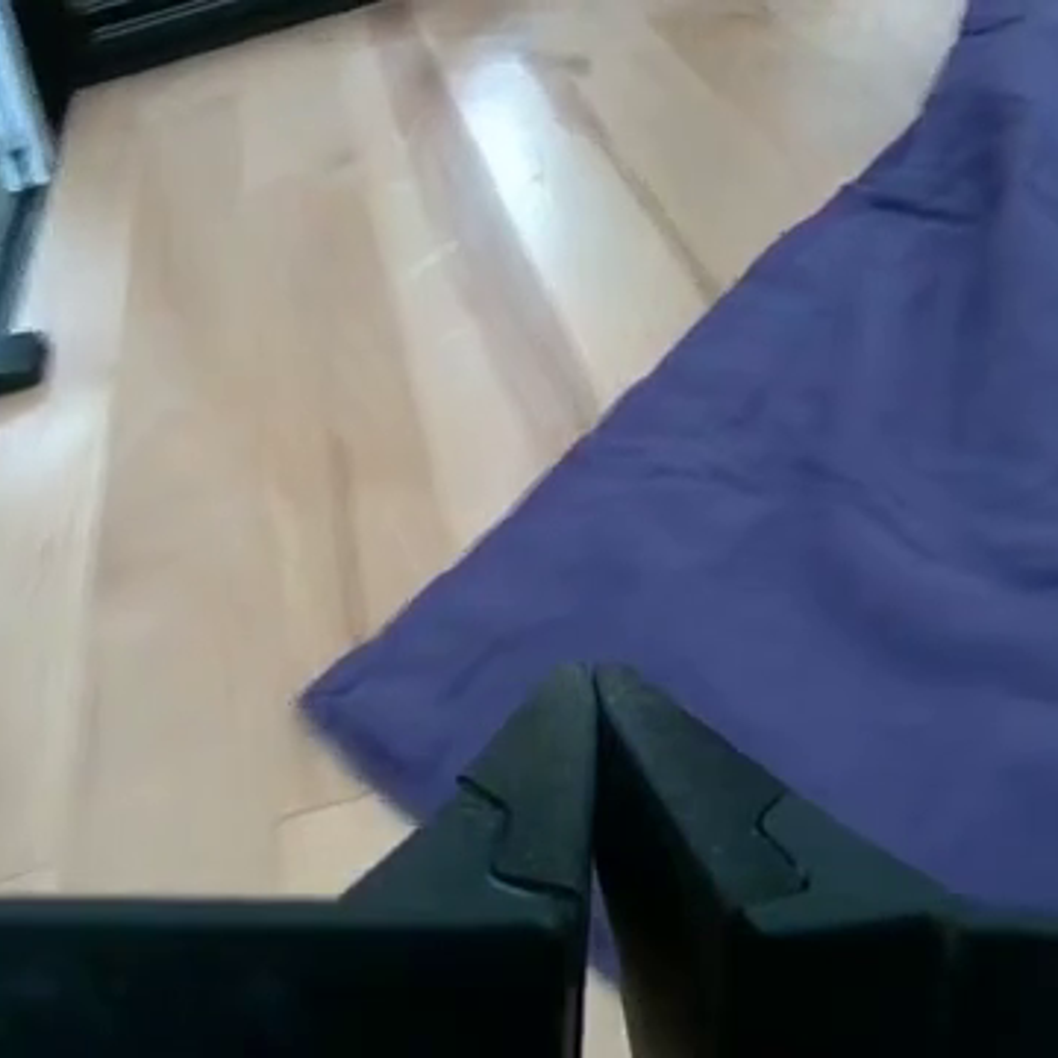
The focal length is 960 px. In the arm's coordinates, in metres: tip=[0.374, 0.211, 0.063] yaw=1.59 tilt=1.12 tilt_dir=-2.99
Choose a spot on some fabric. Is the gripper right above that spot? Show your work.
Fabric: at (994, 518)
Spot straight below the gripper: (683, 921)
Offset right in the image: about 0.076 m
Offset up in the image: about 0.080 m
Image right, in the arm's axes = (cos(yaw), sin(yaw)) = (cos(1.59), sin(1.59)) = (-0.019, 1.000)
Image up, in the arm's axes = (-sin(yaw), cos(yaw)) = (-1.000, -0.019)
Move = offset right * image right + offset up * image up = 0.076 * (-0.019, 1.000) + 0.080 * (-1.000, -0.019) = (-0.081, 0.074) m
Goal = tip + move = (0.374, 0.211) + (-0.081, 0.074) = (0.293, 0.285) m
Distance to move = sqrt((-0.081)^2 + 0.074^2) = 0.110 m
Lined up (within 0.02 m)? 0.110 >= 0.02, so no
